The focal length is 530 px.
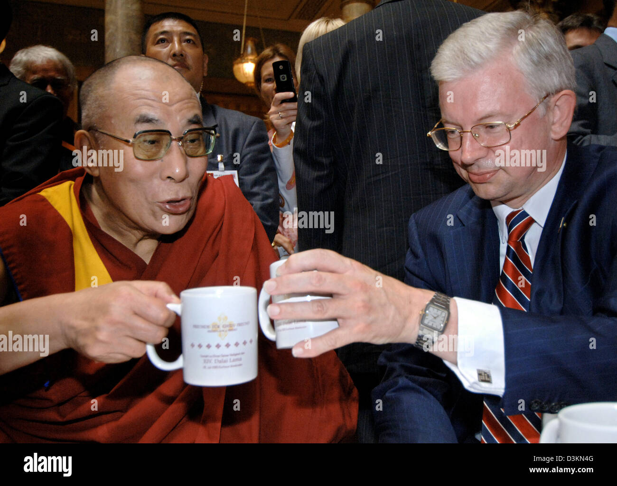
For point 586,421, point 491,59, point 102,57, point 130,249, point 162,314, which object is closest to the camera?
point 586,421

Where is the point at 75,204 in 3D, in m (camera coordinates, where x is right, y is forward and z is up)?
(-0.61, 1.40, 0.10)

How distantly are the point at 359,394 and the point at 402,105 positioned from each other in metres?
1.00

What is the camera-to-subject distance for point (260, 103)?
8.90 meters

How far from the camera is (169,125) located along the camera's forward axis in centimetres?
131

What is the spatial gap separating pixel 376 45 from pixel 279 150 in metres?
0.91

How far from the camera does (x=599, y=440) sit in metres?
0.60

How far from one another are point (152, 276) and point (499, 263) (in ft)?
2.83

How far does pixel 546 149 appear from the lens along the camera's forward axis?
125 cm

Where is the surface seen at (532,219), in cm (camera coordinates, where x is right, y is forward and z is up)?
(53, 126, 6)

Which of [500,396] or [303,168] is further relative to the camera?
[303,168]

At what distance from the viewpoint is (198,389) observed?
1.20 meters

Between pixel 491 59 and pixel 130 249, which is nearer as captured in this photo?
pixel 491 59

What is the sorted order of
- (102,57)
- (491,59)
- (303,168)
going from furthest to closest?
1. (102,57)
2. (303,168)
3. (491,59)

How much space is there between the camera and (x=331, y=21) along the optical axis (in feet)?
8.48

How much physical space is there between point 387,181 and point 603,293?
3.00ft

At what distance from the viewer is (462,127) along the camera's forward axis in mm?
1237

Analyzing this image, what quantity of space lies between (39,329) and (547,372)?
93cm

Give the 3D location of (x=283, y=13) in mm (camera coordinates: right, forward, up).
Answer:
(-381, 7969, 3444)

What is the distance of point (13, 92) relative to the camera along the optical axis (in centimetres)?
213

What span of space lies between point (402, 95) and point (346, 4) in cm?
345

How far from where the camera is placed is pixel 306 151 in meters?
2.01

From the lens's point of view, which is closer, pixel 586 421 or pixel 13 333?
pixel 586 421
